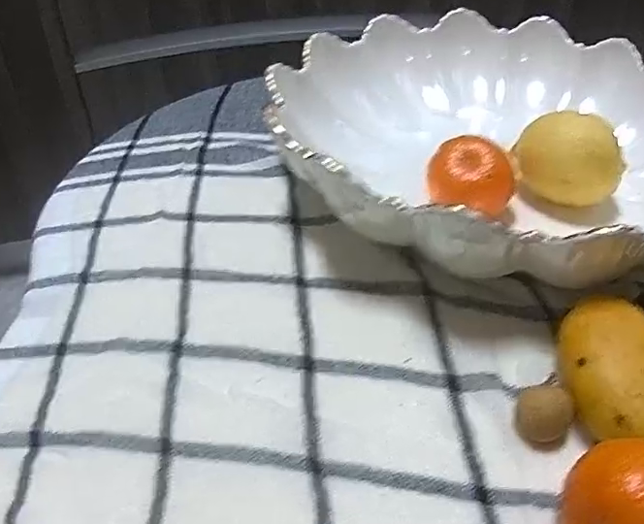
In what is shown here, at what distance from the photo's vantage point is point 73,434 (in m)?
0.229

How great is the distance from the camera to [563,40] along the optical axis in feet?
1.332

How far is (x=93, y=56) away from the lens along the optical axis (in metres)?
0.858

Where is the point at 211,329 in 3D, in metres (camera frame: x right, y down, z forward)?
(-0.051, 0.031, 0.273)

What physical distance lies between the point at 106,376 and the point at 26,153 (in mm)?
857

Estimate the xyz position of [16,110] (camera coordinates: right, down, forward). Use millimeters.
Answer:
(-508, -279, 899)

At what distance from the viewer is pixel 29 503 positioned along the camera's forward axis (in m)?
0.202

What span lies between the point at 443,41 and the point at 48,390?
35.6 cm

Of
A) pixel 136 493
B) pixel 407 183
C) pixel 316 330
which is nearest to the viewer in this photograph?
pixel 136 493

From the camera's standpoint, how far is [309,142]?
33.4cm

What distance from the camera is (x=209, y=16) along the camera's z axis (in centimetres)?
83.4

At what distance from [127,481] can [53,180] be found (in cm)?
91.4

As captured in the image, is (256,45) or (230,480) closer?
(230,480)

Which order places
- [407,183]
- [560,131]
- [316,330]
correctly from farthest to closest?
[407,183] → [560,131] → [316,330]

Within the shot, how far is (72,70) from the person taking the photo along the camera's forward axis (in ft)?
2.844

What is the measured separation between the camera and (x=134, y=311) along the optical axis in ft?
0.941

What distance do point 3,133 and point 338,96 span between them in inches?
31.09

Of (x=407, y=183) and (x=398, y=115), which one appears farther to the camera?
(x=398, y=115)

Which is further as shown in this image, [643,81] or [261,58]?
[261,58]

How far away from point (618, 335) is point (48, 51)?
91.2 centimetres

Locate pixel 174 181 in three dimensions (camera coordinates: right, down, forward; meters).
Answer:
(-0.097, -0.055, 0.386)

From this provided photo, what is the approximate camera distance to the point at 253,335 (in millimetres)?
269

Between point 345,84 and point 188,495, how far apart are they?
28.6 cm
